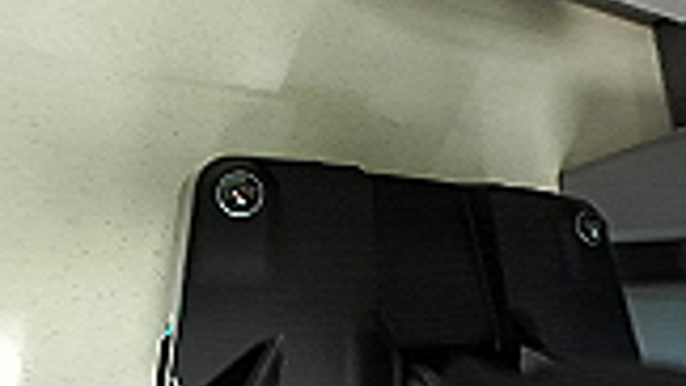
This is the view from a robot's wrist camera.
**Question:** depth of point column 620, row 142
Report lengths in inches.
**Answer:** The camera is 45.0 inches from point column 620, row 142.

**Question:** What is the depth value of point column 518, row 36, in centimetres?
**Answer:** Around 110.3 centimetres.

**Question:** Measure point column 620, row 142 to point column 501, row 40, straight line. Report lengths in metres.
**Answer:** Roughly 0.472 metres in a straight line.

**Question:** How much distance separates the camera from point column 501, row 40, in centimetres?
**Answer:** 107.6 centimetres or so.

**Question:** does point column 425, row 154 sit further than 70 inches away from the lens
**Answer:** no

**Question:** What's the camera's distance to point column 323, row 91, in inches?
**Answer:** Maybe 34.0 inches.

